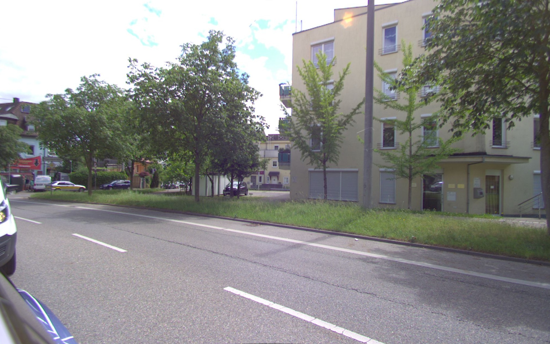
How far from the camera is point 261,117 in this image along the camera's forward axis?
14894 millimetres

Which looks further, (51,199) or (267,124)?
(51,199)

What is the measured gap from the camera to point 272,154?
51.1 metres

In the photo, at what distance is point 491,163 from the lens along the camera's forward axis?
15.5 metres

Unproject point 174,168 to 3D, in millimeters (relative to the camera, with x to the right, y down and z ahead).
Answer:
(-8672, -207, 25763)

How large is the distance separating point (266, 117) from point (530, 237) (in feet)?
36.8

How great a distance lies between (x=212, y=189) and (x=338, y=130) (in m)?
11.9

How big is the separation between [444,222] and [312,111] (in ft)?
32.6

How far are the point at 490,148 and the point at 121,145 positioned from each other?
22984 millimetres

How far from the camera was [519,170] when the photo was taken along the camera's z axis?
1571 cm

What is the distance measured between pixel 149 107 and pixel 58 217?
5.56 meters

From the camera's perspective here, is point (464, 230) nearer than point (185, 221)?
Yes

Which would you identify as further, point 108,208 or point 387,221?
point 108,208

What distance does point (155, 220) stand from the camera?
1060 cm

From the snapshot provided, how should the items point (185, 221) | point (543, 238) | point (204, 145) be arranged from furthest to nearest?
point (204, 145), point (185, 221), point (543, 238)

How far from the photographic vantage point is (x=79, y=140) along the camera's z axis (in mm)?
21428

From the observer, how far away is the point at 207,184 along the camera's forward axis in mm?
26286

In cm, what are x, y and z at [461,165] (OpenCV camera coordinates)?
(1028, -28, 1543)

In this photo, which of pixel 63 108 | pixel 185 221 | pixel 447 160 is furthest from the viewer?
pixel 63 108

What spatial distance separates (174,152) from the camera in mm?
16254

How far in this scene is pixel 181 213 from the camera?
42.9ft

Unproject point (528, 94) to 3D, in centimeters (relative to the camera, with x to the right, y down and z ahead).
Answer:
(761, -219, 842)

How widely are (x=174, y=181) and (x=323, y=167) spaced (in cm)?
1638
